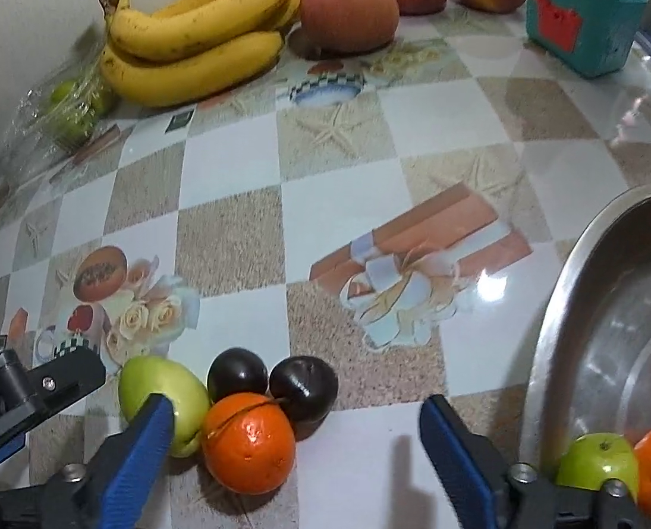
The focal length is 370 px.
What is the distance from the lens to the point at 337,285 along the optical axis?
16.6 centimetres

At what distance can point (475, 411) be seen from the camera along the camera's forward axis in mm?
130

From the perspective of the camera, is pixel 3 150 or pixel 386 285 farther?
pixel 3 150

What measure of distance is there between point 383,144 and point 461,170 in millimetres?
45

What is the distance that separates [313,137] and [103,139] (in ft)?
0.70

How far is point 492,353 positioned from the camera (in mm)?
138

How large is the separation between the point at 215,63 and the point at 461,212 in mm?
201

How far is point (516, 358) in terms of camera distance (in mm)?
135

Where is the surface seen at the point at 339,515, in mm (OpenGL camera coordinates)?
(8, -101, -123)

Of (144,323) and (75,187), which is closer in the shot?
(144,323)

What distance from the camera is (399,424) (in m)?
0.14

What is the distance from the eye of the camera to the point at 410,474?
0.12 meters

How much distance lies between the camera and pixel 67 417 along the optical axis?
17.0 centimetres

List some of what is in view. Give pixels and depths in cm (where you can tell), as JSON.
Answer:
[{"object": "steel bowl", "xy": [563, 309], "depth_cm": 10.9}, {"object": "green apple", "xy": [593, 461]}, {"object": "green fruit", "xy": [164, 377], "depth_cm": 13.4}]

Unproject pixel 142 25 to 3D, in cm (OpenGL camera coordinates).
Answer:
(-13.8, 19.8, -21.9)

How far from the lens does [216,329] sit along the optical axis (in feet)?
0.56

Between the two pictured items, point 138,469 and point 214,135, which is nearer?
point 138,469

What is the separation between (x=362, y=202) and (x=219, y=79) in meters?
0.16
